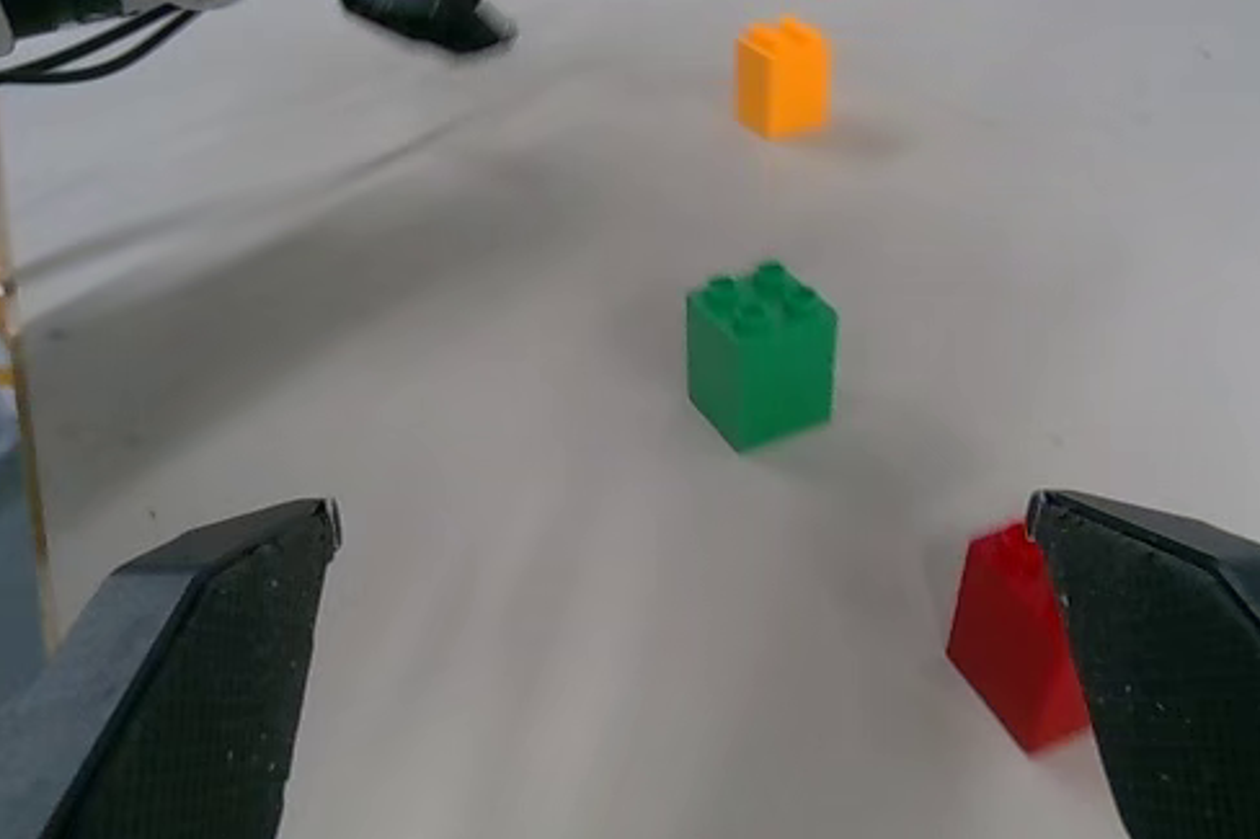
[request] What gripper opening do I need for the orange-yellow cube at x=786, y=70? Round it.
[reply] 4 centimeters
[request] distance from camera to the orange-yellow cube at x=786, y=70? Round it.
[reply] 44 centimeters
